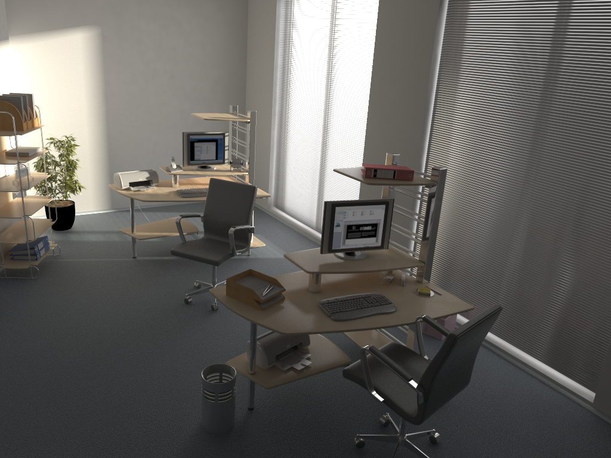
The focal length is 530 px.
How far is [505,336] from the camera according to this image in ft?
14.2

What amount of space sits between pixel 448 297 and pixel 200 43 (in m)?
5.13

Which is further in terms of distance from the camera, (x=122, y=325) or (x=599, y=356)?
(x=122, y=325)

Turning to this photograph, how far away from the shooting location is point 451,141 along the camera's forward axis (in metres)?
4.57

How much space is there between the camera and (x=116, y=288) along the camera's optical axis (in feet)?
16.4

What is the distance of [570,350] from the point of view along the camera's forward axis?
3.86m

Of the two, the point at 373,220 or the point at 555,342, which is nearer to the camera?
the point at 373,220

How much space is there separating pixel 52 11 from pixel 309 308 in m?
5.00

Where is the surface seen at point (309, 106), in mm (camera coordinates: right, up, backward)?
(54, 1473, -6354)

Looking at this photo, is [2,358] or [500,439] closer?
[500,439]

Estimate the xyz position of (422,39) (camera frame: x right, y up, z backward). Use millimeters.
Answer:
(1019, 1654, -4620)

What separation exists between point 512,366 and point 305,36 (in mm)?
4286

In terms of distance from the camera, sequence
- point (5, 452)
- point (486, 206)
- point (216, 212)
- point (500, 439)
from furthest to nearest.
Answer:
point (216, 212) > point (486, 206) > point (500, 439) > point (5, 452)

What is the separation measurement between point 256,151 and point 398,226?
4.02 meters

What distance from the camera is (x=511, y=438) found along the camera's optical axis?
3375 millimetres

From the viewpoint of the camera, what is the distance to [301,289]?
11.6 feet

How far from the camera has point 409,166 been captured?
4.96m

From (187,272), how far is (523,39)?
3.69 meters

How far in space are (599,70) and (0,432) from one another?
14.3 feet

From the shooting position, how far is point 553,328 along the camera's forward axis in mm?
3958

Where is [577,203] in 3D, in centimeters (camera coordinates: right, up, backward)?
(189, 18, -368)

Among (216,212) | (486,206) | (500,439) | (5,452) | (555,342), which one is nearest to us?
(5,452)

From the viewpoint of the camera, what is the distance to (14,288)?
4.85m
